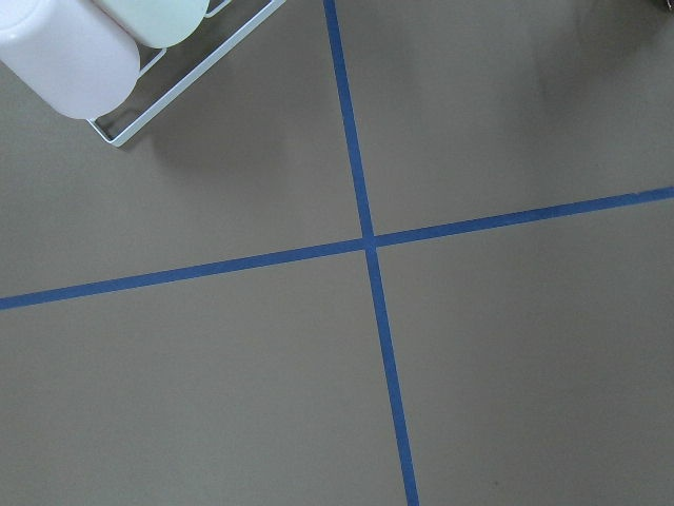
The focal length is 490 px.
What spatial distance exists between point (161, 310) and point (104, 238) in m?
0.081

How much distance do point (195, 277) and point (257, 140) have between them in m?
0.131

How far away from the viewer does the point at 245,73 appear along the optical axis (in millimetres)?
431

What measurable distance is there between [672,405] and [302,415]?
12.40 inches

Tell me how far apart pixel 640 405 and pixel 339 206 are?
30.8cm

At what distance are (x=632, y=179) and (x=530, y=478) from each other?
0.885 feet

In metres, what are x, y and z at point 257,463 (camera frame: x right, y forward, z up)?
(-0.069, 0.420, -0.178)

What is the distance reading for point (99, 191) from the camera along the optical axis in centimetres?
43.0

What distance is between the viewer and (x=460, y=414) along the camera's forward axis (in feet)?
1.371

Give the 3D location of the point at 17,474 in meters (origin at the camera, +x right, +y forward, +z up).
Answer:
(-0.279, 0.424, -0.191)

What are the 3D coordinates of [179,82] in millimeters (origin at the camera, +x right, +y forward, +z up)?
(-136, 422, 149)

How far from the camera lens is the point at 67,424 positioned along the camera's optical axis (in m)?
0.425

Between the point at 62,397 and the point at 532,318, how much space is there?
1.351 feet

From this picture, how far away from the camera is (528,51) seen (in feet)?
1.398

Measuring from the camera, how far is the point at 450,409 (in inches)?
16.47

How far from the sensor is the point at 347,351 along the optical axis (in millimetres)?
421

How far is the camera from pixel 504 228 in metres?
0.422

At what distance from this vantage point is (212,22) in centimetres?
42.9
